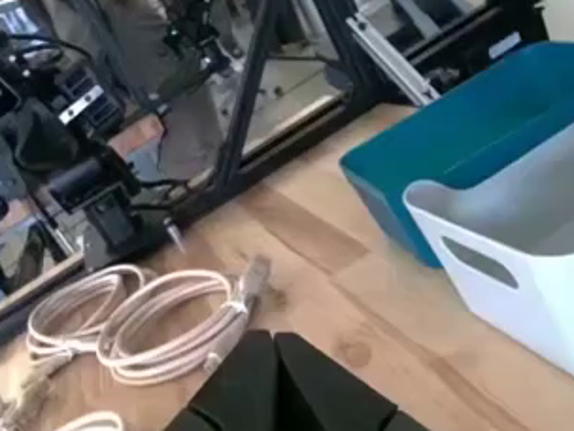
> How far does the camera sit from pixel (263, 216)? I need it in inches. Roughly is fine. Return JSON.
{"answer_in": 26}
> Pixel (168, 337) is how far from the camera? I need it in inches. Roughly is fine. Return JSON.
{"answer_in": 21}
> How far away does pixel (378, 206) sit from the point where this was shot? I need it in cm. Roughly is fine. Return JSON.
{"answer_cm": 46}
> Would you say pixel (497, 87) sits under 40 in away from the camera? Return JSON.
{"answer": true}
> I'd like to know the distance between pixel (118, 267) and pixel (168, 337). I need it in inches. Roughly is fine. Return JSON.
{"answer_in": 8}
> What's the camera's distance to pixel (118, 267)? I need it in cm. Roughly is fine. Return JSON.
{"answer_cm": 69}
